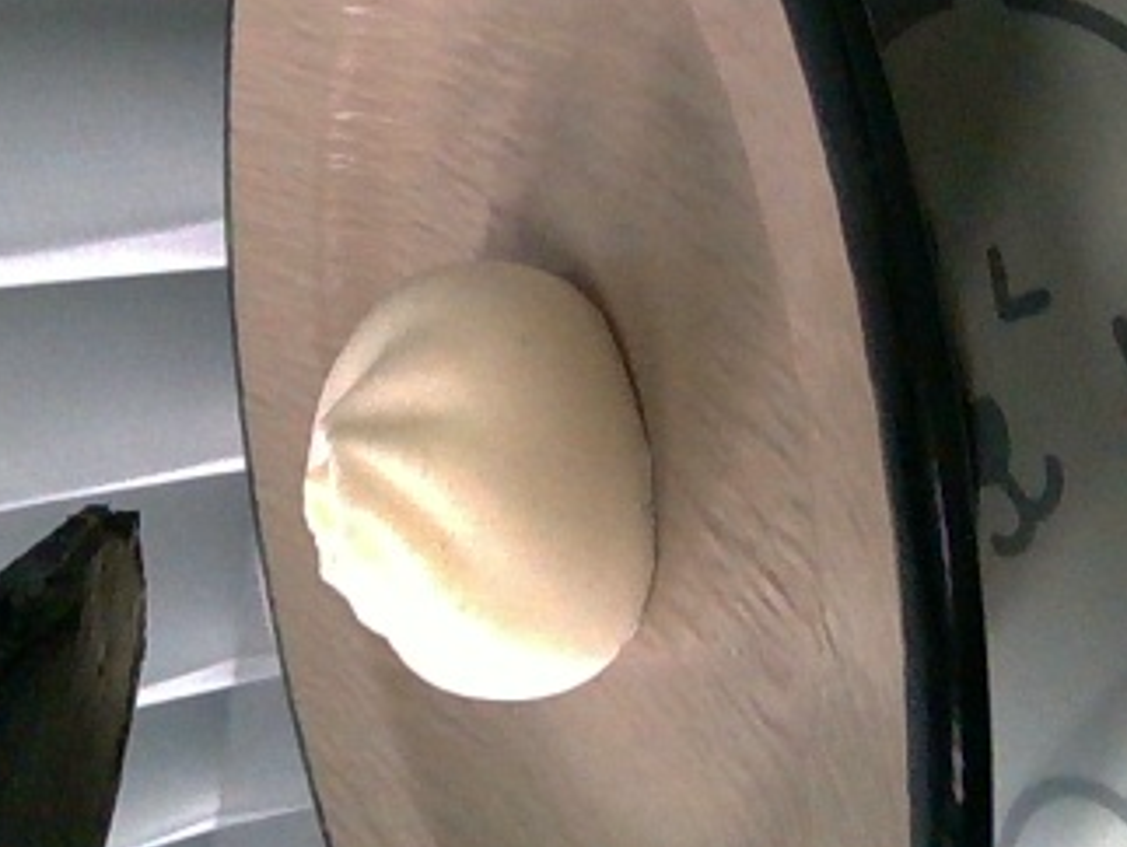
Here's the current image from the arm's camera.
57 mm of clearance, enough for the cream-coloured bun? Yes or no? Yes
